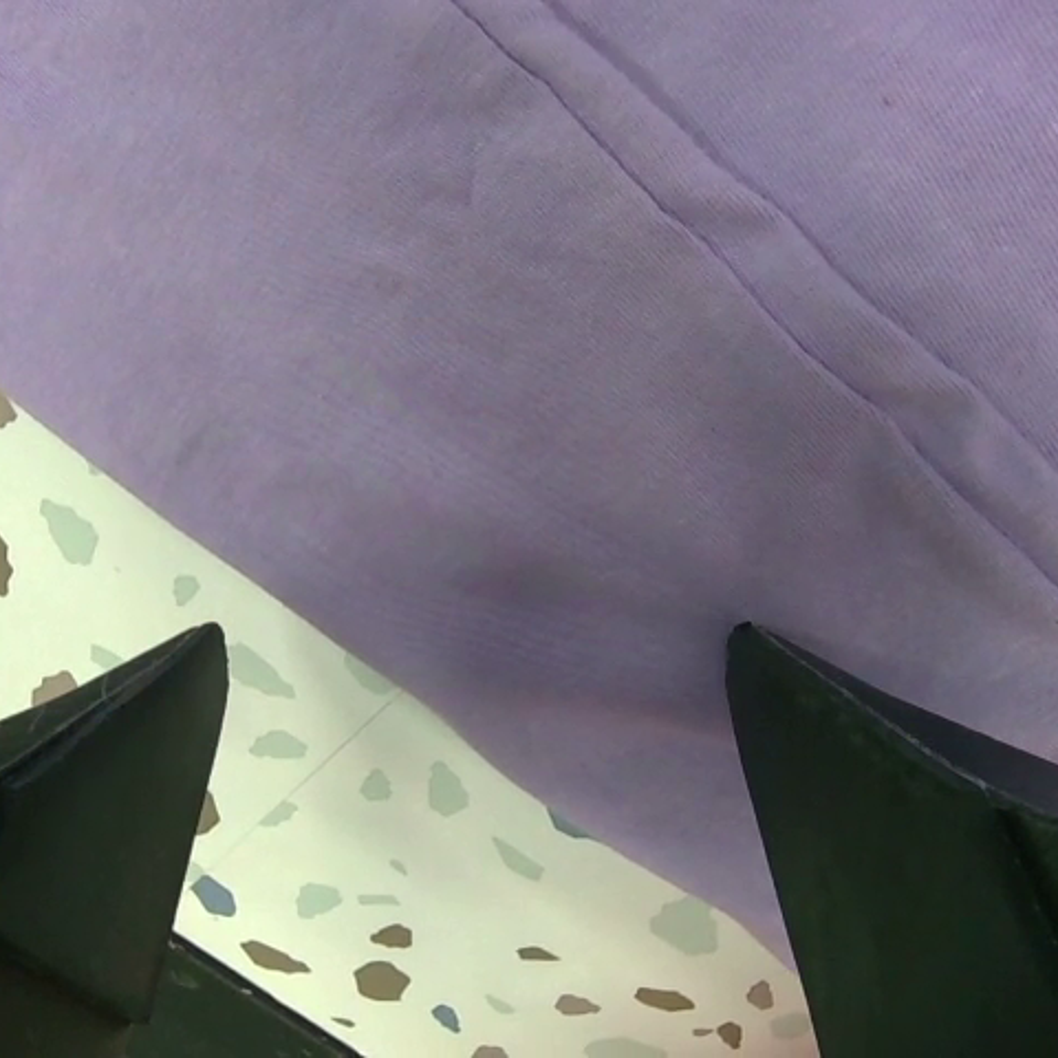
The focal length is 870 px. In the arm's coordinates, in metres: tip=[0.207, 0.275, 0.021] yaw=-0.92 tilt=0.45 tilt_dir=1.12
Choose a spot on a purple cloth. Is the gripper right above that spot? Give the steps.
Purple cloth: at (565, 340)
Where the gripper would land: (490, 607)
Gap right in the picture ≈ 0.012 m
Gap up in the picture ≈ 0.051 m
Picture right, in the arm's axes = (cos(yaw), sin(yaw)) = (cos(-0.92), sin(-0.92)) = (0.606, -0.796)
Picture up, in the arm's axes = (-sin(yaw), cos(yaw)) = (0.796, 0.606)
Move = gap right × picture right + gap up × picture up = 0.012 × (0.606, -0.796) + 0.051 × (0.796, 0.606) = (0.048, 0.021) m
Goal = tip + move = (0.207, 0.275) + (0.048, 0.021) = (0.255, 0.296) m
Distance to move = √(0.048² + 0.021²) = 0.052 m
Lined up (within 0.02 m)? 0.052 ≥ 0.02, so no
